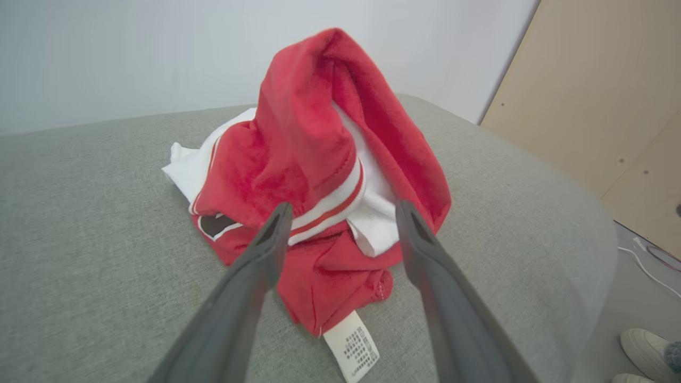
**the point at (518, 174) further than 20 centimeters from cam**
Yep.

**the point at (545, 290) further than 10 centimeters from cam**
Yep.

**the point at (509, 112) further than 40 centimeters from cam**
Yep.

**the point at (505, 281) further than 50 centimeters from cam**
Nope.

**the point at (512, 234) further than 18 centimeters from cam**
Yep.

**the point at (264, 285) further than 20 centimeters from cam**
Nope.

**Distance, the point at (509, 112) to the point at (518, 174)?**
About 84.4 centimeters.

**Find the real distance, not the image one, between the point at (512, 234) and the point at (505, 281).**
About 6.8 centimeters.

